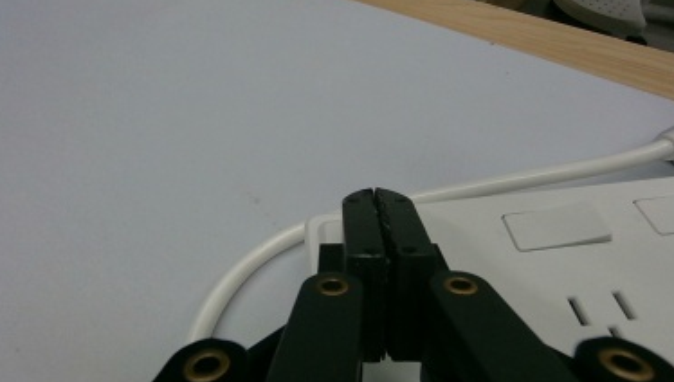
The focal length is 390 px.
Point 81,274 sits 14.2 centimeters from the camera.
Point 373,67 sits 22.4 centimeters from the camera.
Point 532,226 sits 11.7 centimeters from the camera.
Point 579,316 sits 10.2 centimeters from the camera.
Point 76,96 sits 21.6 centimeters from the camera.
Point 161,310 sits 13.2 centimeters from the camera.
